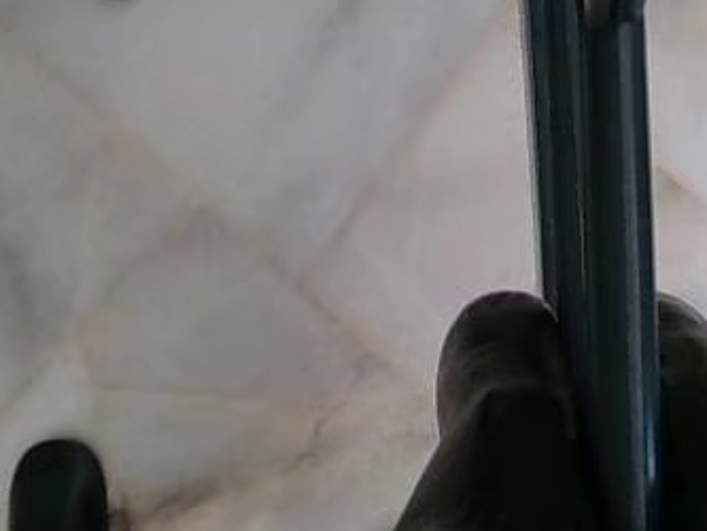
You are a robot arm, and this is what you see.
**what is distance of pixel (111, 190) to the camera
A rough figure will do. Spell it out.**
Sixty-eight centimetres

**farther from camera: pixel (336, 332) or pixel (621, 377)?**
Pixel (336, 332)

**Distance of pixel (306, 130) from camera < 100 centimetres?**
Yes

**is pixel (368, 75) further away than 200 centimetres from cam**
No

